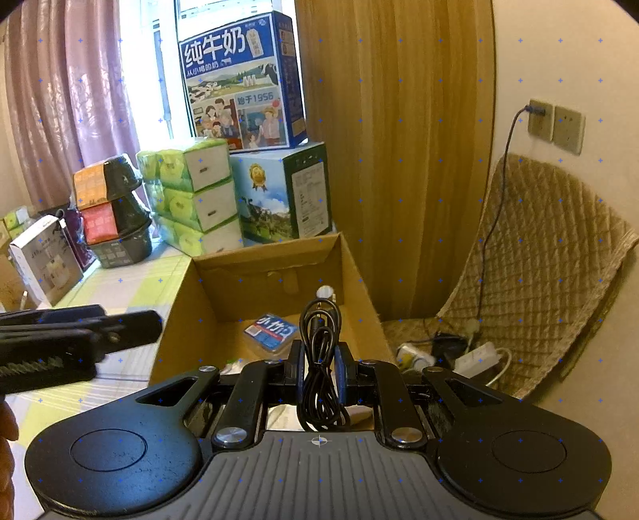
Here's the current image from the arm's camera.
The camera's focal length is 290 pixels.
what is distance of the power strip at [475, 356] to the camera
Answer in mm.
Around 619 mm
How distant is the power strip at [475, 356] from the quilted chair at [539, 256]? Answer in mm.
Around 275 mm
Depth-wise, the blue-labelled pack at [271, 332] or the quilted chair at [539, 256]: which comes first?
The blue-labelled pack
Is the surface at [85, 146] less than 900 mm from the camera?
No
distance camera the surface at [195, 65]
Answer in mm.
Around 454 mm
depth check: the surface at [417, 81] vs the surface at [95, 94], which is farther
The surface at [95, 94]
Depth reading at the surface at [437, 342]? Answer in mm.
Around 745 mm
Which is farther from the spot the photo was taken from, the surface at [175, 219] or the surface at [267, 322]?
The surface at [175, 219]
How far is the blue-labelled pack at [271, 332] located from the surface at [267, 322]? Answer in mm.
Around 26 mm
